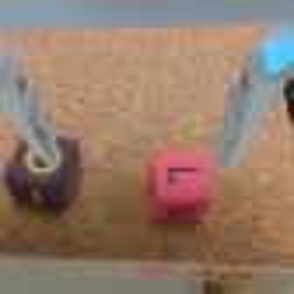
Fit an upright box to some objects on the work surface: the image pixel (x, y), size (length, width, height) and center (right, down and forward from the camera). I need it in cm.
- pink letter cube: [180, 180], [3.7, 3.5, 3.7], [1.9, 2.7, 24.1] cm

